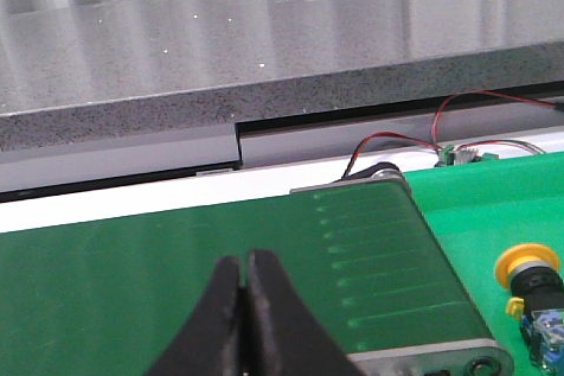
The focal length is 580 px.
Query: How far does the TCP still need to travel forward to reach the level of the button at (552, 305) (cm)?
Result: Approx. 17.7 centimeters.
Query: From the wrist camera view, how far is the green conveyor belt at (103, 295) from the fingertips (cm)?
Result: Approx. 23.0 centimeters.
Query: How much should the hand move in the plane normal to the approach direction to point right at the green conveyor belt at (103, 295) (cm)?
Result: Left: 8.1 centimeters / down: 12.4 centimeters.
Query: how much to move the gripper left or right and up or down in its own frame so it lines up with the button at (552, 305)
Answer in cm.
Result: Right: 16.8 centimeters / down: 13.0 centimeters.
